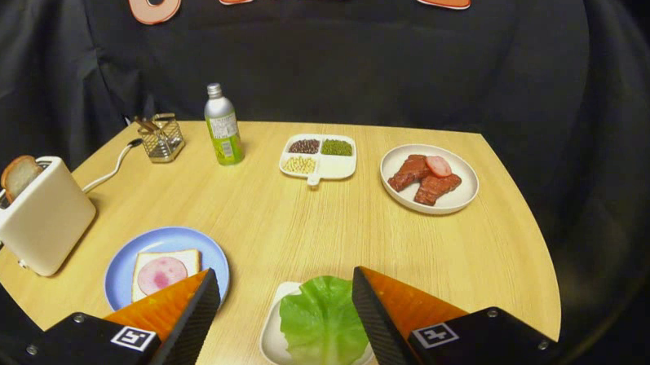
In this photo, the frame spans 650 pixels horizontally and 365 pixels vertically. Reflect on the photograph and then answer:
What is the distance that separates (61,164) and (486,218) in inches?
30.69

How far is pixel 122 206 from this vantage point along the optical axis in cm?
44.6

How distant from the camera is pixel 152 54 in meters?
0.725

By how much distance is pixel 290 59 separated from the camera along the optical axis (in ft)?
2.177

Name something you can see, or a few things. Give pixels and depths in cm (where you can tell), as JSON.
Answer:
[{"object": "blue plate", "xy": [165, 241], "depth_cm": 37.2}, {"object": "small white tray", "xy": [271, 337], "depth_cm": 27.2}, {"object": "white toaster", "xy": [43, 216]}, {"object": "green label", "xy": [222, 125], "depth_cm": 49.5}, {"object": "green lettuce leaf", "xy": [321, 323]}, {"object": "small wire basket", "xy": [162, 137]}]

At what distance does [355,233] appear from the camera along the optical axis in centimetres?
41.4

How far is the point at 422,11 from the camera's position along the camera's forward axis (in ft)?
1.636

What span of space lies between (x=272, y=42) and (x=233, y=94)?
0.840 ft

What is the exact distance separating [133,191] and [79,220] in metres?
0.159

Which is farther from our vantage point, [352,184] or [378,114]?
[378,114]

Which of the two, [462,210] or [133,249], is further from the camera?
[462,210]

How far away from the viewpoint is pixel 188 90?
2.715 ft

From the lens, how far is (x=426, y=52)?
1.898ft

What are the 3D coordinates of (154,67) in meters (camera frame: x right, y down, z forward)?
(-0.634, -0.500, 0.773)

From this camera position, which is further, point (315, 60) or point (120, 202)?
point (315, 60)

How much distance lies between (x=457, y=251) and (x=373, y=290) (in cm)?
32.1

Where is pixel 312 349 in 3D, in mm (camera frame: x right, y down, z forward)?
(-5, 216, 245)

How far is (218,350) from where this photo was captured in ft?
0.827
